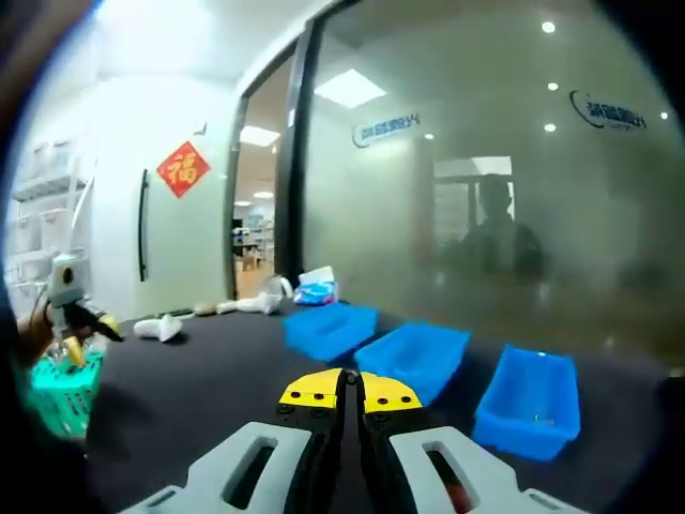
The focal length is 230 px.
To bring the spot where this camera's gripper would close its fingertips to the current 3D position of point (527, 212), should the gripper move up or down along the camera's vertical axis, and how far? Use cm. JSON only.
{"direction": "up", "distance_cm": 16.0}

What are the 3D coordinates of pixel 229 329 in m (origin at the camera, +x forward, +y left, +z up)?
(0.457, 0.288, -0.151)

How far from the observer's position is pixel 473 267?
0.446 metres

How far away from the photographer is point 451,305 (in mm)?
491

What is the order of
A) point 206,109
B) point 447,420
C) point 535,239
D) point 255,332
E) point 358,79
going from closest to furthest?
point 447,420 < point 535,239 < point 255,332 < point 358,79 < point 206,109

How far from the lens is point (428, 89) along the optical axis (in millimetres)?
448

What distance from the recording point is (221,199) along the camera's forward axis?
1451 millimetres

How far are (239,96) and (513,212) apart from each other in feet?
6.885

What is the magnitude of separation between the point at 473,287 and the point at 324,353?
0.341 metres

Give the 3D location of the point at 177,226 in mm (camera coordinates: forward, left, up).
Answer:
(1248, 1260, 272)

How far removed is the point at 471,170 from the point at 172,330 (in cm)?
72.6

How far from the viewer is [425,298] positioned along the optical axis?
21.19 inches

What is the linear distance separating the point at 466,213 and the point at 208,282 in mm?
1693

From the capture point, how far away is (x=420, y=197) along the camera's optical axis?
0.521 meters

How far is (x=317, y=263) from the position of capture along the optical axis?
32.47 inches

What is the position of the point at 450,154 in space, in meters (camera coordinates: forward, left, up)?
(0.451, -0.225, 0.256)

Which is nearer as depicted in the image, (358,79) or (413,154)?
(413,154)

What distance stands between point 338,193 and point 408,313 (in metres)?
0.431

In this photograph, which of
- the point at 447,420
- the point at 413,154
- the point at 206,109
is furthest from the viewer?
the point at 206,109

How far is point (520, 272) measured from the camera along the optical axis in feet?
1.222

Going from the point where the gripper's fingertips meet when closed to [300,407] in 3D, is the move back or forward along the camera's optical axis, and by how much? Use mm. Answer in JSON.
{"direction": "back", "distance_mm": 59}

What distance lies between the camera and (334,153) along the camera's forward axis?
0.714 meters

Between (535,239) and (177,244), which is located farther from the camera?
(177,244)

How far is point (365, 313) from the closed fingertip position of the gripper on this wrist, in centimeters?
34.7

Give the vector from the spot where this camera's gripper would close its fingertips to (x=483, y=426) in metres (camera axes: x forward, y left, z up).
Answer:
(0.027, -0.118, -0.106)

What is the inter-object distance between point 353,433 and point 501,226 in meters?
0.449

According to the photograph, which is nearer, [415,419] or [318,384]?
[415,419]
